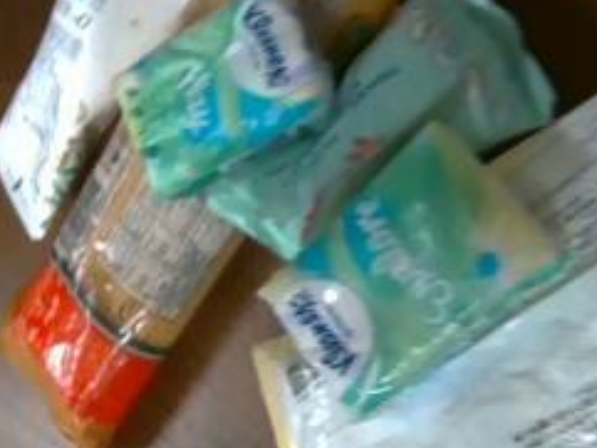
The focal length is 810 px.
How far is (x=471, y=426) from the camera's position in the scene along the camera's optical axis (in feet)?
0.730

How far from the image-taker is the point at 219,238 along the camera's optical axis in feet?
1.063

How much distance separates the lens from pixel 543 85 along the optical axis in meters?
0.245

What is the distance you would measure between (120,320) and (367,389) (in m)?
0.146

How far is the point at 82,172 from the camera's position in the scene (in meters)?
0.396

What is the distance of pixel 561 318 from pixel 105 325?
0.631ft

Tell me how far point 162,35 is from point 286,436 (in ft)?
0.606

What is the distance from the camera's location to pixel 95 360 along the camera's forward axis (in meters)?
0.337

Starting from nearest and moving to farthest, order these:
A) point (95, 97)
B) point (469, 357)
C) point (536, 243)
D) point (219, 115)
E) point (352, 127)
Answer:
point (536, 243)
point (469, 357)
point (352, 127)
point (219, 115)
point (95, 97)

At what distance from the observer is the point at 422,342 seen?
216 millimetres

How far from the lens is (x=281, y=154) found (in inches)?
11.40

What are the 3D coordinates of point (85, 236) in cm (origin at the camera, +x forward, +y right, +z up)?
(35.0, -9.3, -0.6)

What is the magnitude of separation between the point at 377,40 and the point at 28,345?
0.209m

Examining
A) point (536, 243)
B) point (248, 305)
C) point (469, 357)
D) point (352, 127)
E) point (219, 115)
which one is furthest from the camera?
point (248, 305)

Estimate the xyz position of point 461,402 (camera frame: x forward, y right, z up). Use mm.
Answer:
(228, 47, -51)

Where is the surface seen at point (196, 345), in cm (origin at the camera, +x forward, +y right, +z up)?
(34.8, -4.4, -5.3)

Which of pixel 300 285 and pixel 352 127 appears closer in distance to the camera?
pixel 300 285

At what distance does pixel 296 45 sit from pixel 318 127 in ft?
0.092

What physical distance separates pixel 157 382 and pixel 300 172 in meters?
0.141

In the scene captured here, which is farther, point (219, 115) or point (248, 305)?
point (248, 305)

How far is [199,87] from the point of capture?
287 mm

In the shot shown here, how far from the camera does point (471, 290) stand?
0.210 m
